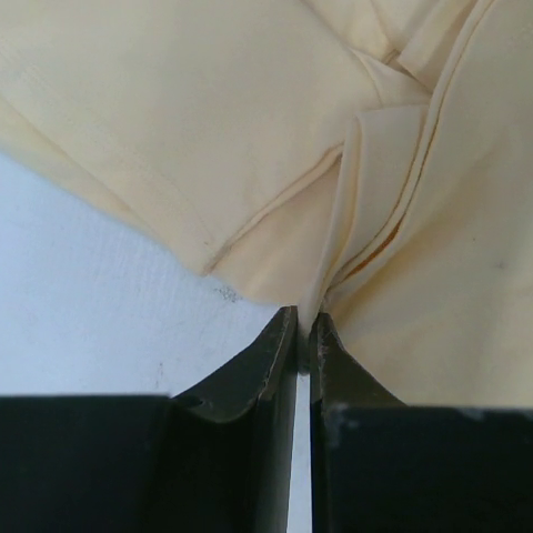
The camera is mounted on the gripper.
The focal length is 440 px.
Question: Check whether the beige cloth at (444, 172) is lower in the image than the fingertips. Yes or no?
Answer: No

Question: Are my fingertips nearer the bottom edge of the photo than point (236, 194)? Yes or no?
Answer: Yes

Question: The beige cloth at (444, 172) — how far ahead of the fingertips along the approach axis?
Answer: Approximately 0.054 m

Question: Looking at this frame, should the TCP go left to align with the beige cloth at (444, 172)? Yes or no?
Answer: No

